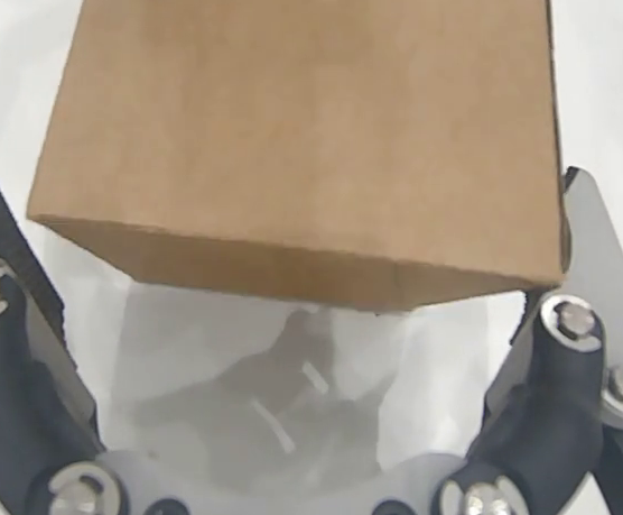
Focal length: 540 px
Looking at this photo, would you say pixel x=152, y=403 is nearer to the camera than pixel x=588, y=461?
A) Yes B) No

B

Looking at this photo, would you say pixel x=326, y=313 is nearer to the camera than pixel x=49, y=331?
A) Yes B) No

B

What's the camera depth reading for pixel x=312, y=412?
A) 0.152 m B) 0.096 m C) 0.240 m

A

How much is the distance from pixel x=122, y=351 to pixel x=258, y=402?
A) 0.079 m B) 0.163 m C) 0.038 m D) 0.336 m

C

